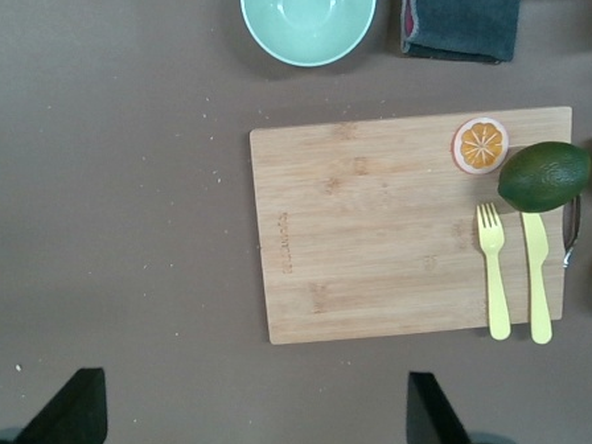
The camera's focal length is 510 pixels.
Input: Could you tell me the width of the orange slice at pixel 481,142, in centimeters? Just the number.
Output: 5.6
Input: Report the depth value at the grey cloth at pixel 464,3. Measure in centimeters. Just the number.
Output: 48.5
